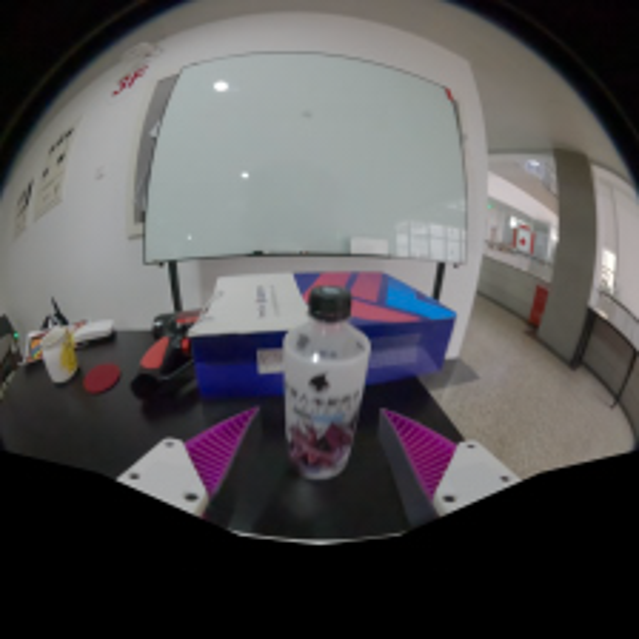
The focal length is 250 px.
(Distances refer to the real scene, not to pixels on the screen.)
The vector from the spot at <523, 232> to the spot at <363, 417> has a length of 494.6 centimeters.
The 3D distance between the spot at <369, 138> and the spot at <489, 443> comes to 162.8 centimeters.
In this image, the depth of the spot at <258, 340> is roughly 32.1 centimeters.
The actual distance between the spot at <258, 340> and the spot at <298, 380> is close to 16.0 centimeters.
Seen from the camera, the spot at <369, 138> lies at a depth of 68.3 centimeters.
